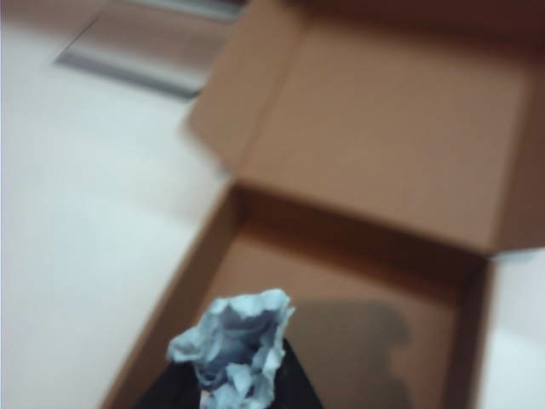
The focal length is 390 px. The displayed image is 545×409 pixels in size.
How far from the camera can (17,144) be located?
43.1 cm

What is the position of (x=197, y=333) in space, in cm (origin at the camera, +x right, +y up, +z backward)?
(-2.0, -3.2, -9.5)

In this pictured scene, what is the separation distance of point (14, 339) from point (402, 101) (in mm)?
369

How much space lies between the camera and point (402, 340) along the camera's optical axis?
28.6 cm

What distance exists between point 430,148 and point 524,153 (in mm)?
61

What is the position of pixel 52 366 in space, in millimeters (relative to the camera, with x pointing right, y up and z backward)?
(-176, -128, -303)

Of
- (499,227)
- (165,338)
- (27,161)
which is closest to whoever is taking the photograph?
(499,227)

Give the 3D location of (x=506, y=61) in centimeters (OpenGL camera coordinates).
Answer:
(18.1, 11.2, -30.7)

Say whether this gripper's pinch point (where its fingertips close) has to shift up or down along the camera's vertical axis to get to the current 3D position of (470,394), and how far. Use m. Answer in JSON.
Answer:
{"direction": "down", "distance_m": 0.068}

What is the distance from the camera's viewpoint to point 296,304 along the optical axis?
0.31m

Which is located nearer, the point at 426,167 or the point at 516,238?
the point at 516,238

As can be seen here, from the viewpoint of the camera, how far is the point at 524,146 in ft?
0.90

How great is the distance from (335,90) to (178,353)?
27.6 centimetres

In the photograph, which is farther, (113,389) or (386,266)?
(386,266)

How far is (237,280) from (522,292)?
0.22m

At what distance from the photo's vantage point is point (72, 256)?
0.35 meters

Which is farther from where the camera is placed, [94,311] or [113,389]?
[94,311]

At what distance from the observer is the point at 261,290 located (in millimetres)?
316

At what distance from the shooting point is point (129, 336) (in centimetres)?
31.0

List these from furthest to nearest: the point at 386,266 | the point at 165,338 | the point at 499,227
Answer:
1. the point at 386,266
2. the point at 165,338
3. the point at 499,227

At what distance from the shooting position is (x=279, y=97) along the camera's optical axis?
12.96 inches

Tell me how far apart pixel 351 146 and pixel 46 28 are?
48.8cm

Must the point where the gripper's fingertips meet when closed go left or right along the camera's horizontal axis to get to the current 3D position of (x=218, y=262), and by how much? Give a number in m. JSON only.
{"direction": "left", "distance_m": 0.042}

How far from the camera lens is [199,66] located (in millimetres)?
465

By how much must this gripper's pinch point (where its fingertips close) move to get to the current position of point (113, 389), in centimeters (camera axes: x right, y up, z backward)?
(-9.0, -7.6, -14.0)

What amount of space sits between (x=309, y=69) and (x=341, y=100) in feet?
0.14

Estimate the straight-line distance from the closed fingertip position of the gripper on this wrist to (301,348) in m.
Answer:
0.21
